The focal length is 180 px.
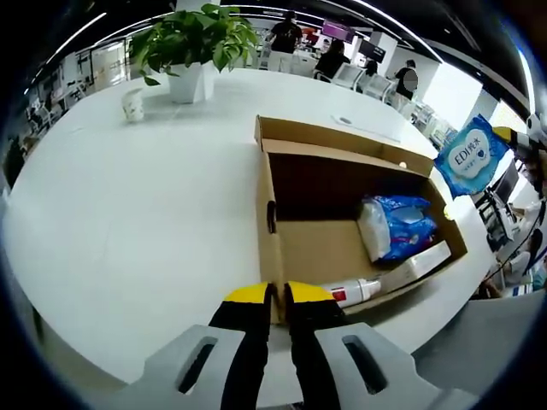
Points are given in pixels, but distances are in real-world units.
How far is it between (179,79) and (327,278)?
1.785 ft

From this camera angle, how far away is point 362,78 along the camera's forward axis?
239.8cm

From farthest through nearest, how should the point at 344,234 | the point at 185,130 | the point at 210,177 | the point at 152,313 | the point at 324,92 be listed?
1. the point at 324,92
2. the point at 185,130
3. the point at 210,177
4. the point at 344,234
5. the point at 152,313

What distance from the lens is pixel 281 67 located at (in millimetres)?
2203

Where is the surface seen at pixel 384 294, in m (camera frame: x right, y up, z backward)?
(0.131, -0.115, -0.178)

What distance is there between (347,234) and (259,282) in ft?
0.45

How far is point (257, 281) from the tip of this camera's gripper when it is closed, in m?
0.07

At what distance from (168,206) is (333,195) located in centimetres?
22.7

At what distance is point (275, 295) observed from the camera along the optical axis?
10.6 cm

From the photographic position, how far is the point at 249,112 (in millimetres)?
416

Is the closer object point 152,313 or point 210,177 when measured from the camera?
point 152,313

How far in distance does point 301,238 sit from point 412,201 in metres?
0.18

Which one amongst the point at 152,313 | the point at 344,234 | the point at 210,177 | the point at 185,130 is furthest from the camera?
the point at 185,130

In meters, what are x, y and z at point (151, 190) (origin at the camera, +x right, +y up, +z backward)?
(-0.194, 0.019, -0.224)

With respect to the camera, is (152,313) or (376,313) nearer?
(152,313)

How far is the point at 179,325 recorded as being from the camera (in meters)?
0.13

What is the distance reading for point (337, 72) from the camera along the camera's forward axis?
1.92m

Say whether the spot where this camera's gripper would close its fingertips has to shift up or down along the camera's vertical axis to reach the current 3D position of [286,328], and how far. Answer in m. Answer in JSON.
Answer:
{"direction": "down", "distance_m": 0.081}

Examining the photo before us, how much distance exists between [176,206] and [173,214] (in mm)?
14

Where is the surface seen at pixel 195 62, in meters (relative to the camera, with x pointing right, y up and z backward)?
(-0.208, 0.346, -0.307)

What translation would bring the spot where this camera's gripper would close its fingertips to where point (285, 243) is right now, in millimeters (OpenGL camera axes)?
(9, 2, -90)

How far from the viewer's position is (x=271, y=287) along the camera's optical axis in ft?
0.35

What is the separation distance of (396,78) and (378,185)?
385.5 centimetres

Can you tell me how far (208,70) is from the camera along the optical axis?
1.196 ft

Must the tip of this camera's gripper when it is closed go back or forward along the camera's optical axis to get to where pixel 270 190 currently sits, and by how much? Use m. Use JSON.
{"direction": "forward", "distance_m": 0.020}

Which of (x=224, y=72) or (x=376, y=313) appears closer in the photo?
(x=376, y=313)

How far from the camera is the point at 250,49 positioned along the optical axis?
1.234 feet
